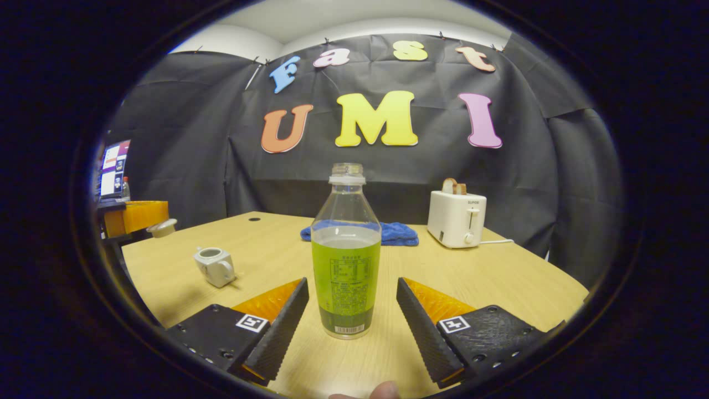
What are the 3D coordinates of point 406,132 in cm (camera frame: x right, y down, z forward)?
(22.2, -38.1, 63.5)

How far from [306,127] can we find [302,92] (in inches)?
11.89

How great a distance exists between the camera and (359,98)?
2.240 ft

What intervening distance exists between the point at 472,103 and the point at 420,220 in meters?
0.615

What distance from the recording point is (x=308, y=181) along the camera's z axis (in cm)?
78.9

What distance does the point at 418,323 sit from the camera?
8.5cm

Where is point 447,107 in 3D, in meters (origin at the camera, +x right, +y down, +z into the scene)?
(0.391, -0.506, 0.539)

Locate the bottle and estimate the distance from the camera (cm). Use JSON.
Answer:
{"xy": [346, 260], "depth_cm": 13.3}

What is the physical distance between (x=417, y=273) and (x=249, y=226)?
583 mm

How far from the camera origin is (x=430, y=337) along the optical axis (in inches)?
2.54

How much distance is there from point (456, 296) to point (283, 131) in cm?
102.7

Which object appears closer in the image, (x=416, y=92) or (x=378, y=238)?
(x=378, y=238)

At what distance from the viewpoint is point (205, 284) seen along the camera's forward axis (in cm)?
21.5

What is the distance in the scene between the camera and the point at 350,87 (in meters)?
0.691

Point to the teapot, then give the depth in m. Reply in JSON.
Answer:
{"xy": [215, 266], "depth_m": 0.211}

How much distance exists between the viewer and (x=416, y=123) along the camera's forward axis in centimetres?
61.1

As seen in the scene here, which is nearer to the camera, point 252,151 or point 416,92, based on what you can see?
point 416,92

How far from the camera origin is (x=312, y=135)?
775 mm

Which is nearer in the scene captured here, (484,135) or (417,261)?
(417,261)
